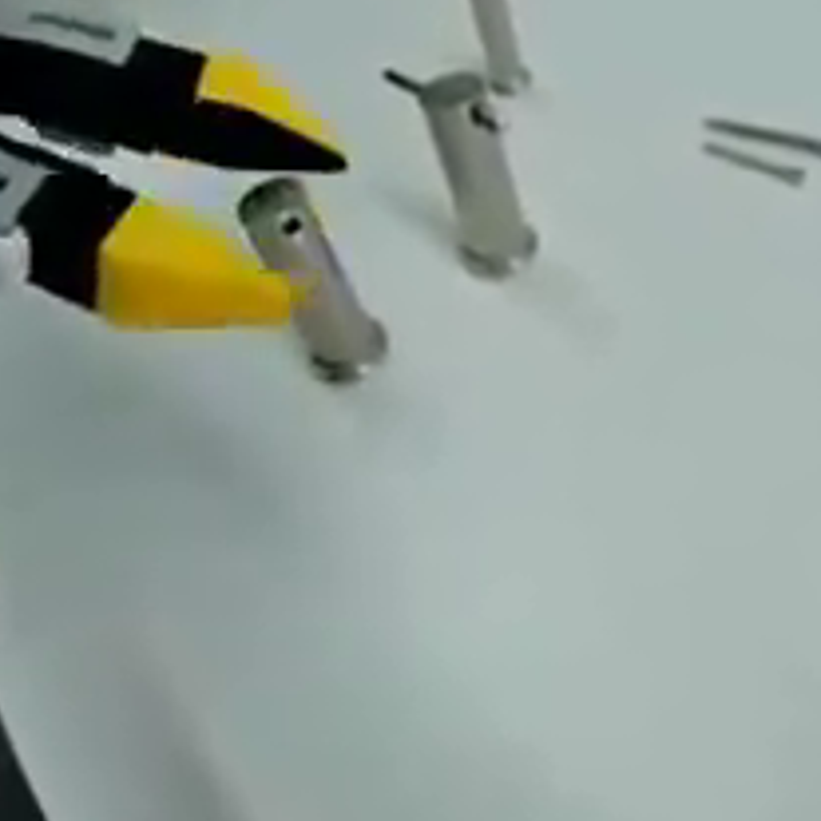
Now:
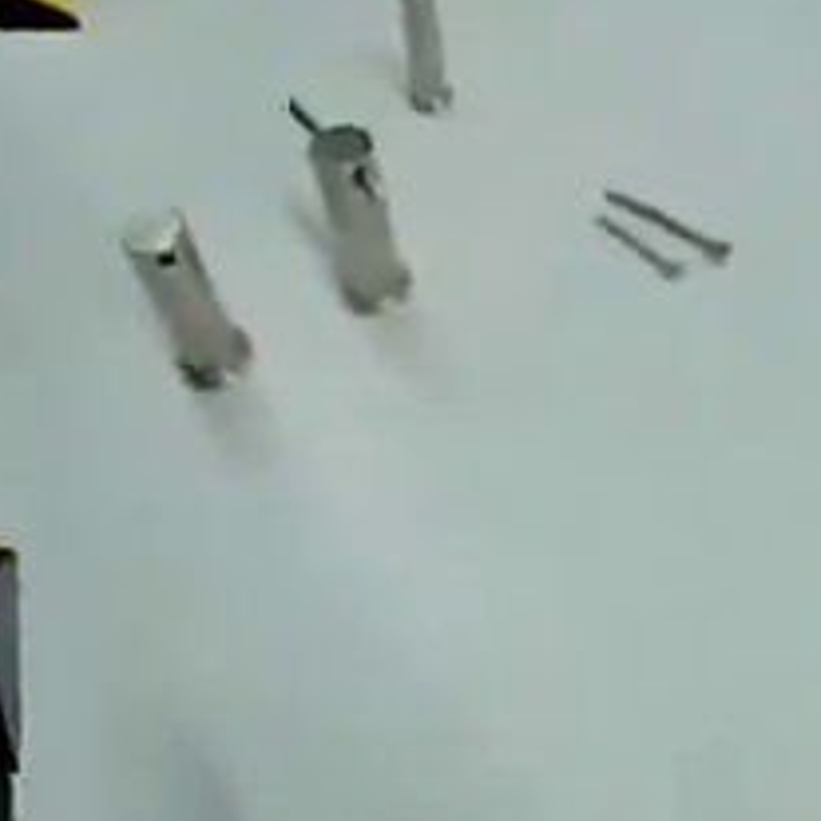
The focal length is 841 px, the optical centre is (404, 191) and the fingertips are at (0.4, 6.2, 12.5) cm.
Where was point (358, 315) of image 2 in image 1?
[490, 279]
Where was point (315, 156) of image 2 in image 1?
[426, 105]
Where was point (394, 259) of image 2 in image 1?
[518, 218]
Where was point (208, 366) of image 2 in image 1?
[343, 360]
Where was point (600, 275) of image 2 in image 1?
[721, 195]
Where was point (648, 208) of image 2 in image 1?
[749, 127]
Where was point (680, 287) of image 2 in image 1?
[801, 192]
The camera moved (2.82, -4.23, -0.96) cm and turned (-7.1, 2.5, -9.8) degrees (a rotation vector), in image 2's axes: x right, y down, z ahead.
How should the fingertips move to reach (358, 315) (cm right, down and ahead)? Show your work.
Match in image 1: (490, 279)
Lens distortion: small
Corrected for the turn = (490, 279) rotated by (7.1, -2.5, 9.8) degrees = (446, 185)
Parallax in y = 185 − 315 = -130 px
Pixels from centre = 185 − 191 = -6 px
Depth = (focal length × move down − pixels from centre × move ahead) ÷ parallax = (841 × (-4.23) − (-6) × (-0.96)) ÷ (-130) = (-3557.43 − 5.76) ÷ (-130) = -3563.19 ÷ (-130) = 27.4 cm
Right of the camera = (x − centre x) × depth ÷ focal length = (358 − 404) × 27.4 ÷ 841 = -1.5 cm
Down from the camera = (y − centre y) × depth ÷ focal length = (315 − 191) × 27.4 ÷ 841 = 4.0 cm
From the fingertips = (right, down, depth) − fingertips = (-1.5, 4.0, 27.4) − (0.4, 6.2, 12.5) = (-1.9, -2.2, 14.9) cm
Would the fingertips close on that exact spot? no
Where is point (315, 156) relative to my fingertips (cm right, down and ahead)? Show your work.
Match in image 1: (426, 105)
Lens distortion: small
Corrected for the turn = (426, 105) rotated by (7.1, -2.5, 9.8) degrees = (413, 0)
Parallax in y = 0 − 156 = -156 px
Pixels from centre = 0 − 191 = -191 px
Depth = (focal length × move down − pixels from centre × move ahead) ÷ parallax = (841 × (-4.23) − (-191) × (-0.96)) ÷ (-156) = (-3557.43 − 183.36) ÷ (-156) = -3740.79 ÷ (-156) = 24.0 cm
Right of the camera = (x − centre x) × depth ÷ focal length = (315 − 404) × 24.0 ÷ 841 = -2.5 cm
Down from the camera = (y − centre y) × depth ÷ focal length = (156 − 191) × 24.0 ÷ 841 = -1.0 cm
From the fingertips = (right, down, depth) − fingertips = (-2.5, -1.0, 24.0) − (0.4, 6.2, 12.5) = (-2.9, -7.2, 11.5) cm
Would the fingertips close on that exact spot? no
